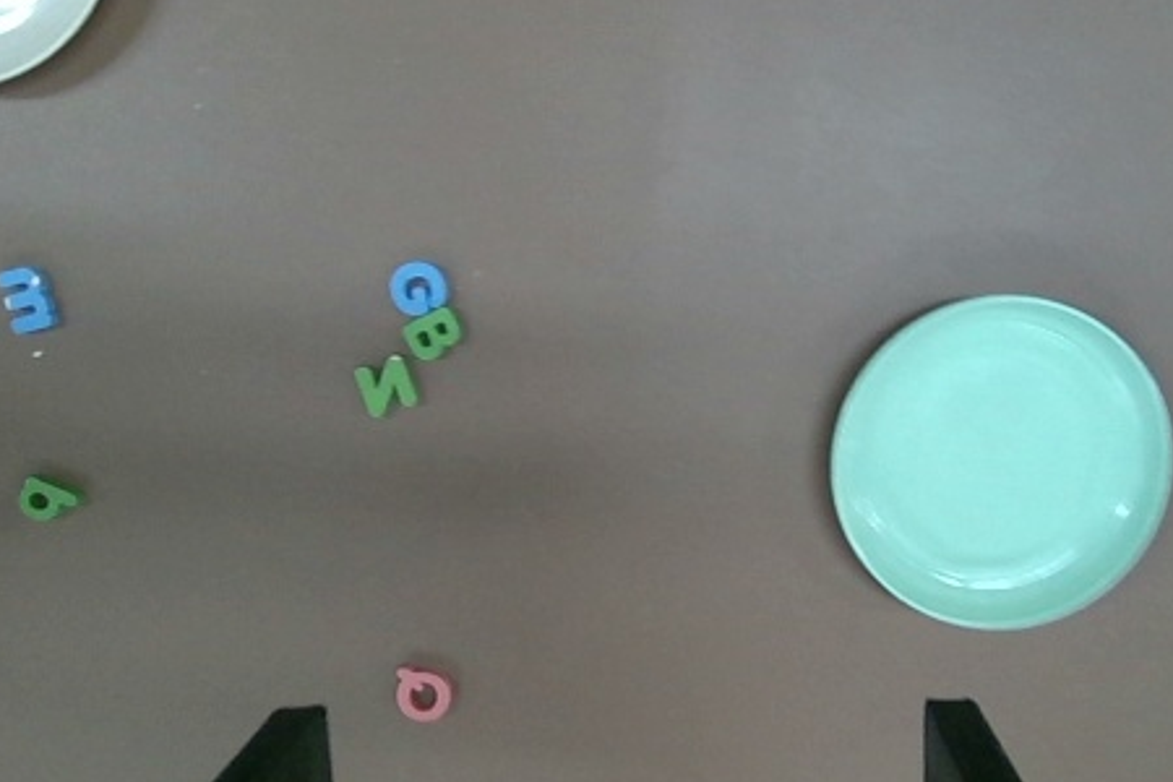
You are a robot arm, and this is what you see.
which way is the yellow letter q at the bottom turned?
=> it's pink, not yellow, and upside down
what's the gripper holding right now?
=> it isn't holding anything, the space between its dark tips looks empty.
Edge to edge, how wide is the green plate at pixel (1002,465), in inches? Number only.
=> 7.8
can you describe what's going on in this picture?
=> a handful of colorful toy letters are scattered over the left half of a plain grayish-brown surface. a round mint-colored plate sits on the right, and the edge of a pale round dish pokes in at the top left. two dark gripper tips show at the bottom.
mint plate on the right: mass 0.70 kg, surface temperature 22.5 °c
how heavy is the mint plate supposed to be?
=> the mint plate's mass is given as 0.70 kg.
